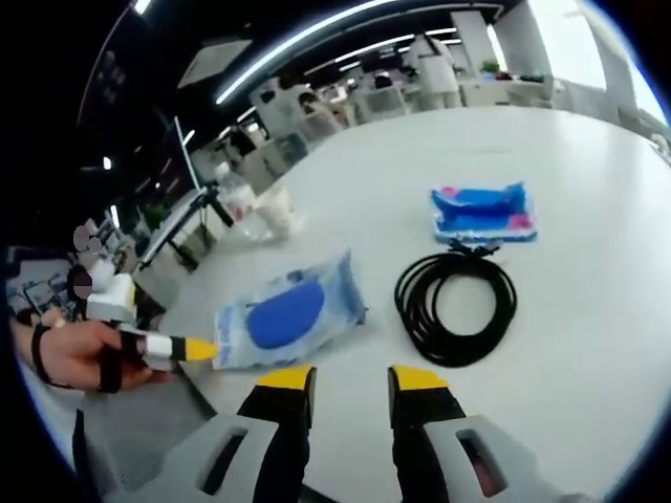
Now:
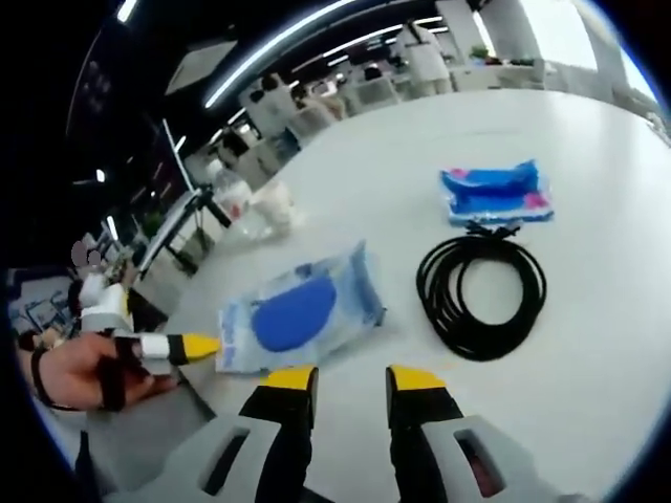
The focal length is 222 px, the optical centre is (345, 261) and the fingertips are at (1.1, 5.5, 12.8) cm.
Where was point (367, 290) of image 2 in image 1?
[352, 293]
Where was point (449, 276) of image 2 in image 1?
[426, 289]
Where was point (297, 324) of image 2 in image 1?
[288, 323]
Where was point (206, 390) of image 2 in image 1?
[201, 382]
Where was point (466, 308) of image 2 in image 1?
[439, 320]
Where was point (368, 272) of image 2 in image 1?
[353, 278]
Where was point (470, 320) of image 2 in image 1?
[442, 330]
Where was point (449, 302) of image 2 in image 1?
[424, 314]
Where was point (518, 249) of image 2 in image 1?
[495, 268]
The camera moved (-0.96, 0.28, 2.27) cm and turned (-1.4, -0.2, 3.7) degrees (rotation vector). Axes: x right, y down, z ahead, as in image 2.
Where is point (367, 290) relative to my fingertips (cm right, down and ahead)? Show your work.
In image 1: (352, 293)
Lens distortion: small
Without the rotation = (352, 293) rotated by (1.4, 0.2, -3.7) degrees = (355, 287)
Shift in x = 355 - 367 = -12 px
Pixels from centre = 355 - 345 = 10 px
Depth = (focal length * move right - pixels from centre * move ahead) / shift = (222 * (-0.96) - 10 * 2.27) / (-12) = (-213.12 - 22.7) / (-12) = -235.82 / (-12) = 19.7 cm
Right of the camera = (x - centre x) * depth / focal length = (367 - 345) * 19.7 / 222 = 2.0 cm
Down from the camera = (y - centre y) * depth / focal length = (290 - 261) * 19.7 / 222 = 2.6 cm
From the fingertips = (right, down, depth) - fingertips = (2.0, 2.6, 19.7) - (1.1, 5.5, 12.8) = (0.9, -2.9, 6.9) cm
Would closing now pinch that exact spot? no
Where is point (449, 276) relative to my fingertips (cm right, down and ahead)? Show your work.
In image 1: (426, 289)
Lens distortion: too large to triangulate
Estimated depth ≈ 17.6 cm
Right of the camera ≈ 8.9 cm
Down from the camera ≈ 1.3 cm
From the fingertips = (right, down, depth) - fingertips = (8.9, 1.3, 17.6) - (1.1, 5.5, 12.8) = (7.8, -4.2, 4.8) cm
Would closing now pinch that exact spot? no
